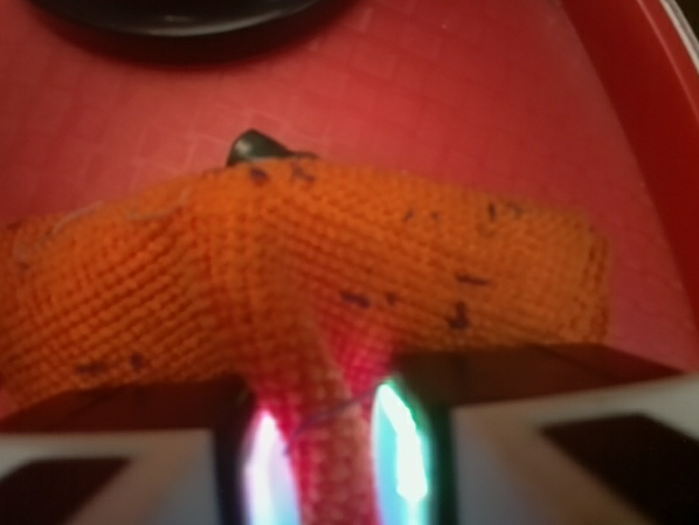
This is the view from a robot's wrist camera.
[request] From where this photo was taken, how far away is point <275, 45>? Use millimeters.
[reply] roughly 77 mm
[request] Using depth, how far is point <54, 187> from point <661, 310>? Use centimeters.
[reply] roughly 13.9 cm
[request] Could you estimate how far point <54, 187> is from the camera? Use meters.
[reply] roughly 0.068 m
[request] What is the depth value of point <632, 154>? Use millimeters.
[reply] roughly 93 mm
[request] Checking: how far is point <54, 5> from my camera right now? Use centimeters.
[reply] roughly 6.3 cm
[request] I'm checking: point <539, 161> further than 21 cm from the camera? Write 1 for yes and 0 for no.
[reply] 0
